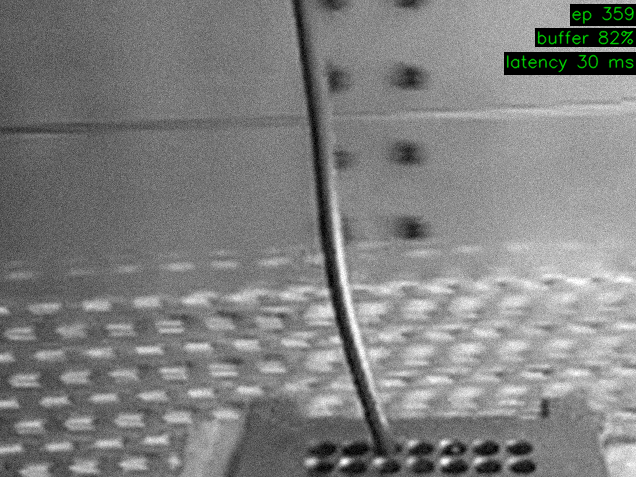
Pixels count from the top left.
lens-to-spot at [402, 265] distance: 0.443 metres
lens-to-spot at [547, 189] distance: 0.435 metres
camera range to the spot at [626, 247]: 0.439 metres
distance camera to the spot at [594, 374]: 0.451 metres
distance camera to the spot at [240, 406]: 0.459 metres
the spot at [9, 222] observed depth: 0.443 metres
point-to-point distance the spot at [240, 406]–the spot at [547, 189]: 0.156 metres
